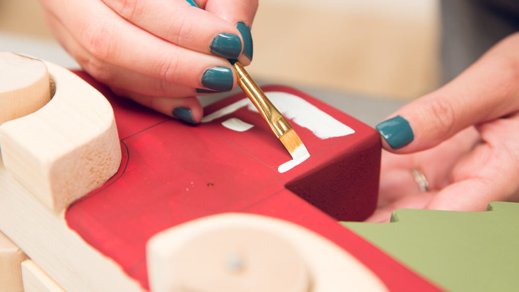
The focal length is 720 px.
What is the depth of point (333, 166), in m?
0.227
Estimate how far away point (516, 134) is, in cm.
26.9
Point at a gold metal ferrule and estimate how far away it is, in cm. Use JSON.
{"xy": [262, 102], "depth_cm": 24.3}
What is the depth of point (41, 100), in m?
0.223
